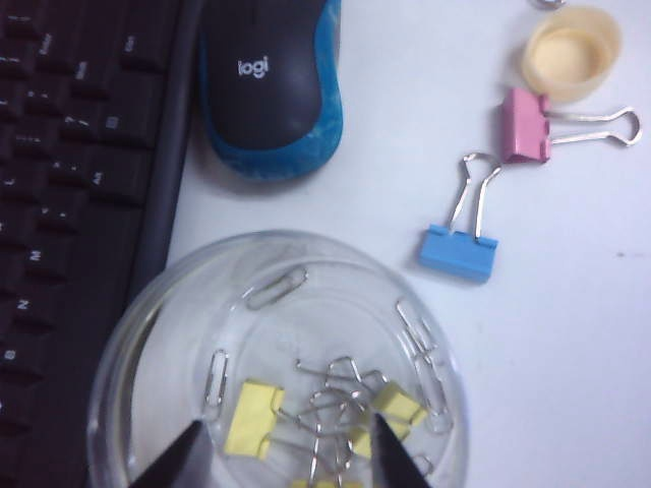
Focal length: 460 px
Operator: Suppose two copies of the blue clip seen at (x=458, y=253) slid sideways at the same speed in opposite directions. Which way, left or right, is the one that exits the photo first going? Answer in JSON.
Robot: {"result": "right"}
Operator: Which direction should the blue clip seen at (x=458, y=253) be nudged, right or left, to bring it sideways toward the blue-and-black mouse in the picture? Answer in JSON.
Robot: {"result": "left"}
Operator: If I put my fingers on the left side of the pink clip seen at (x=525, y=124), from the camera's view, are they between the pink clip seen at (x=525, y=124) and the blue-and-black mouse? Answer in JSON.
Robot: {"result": "yes"}
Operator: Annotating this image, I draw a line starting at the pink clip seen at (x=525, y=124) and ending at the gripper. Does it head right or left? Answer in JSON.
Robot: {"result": "left"}
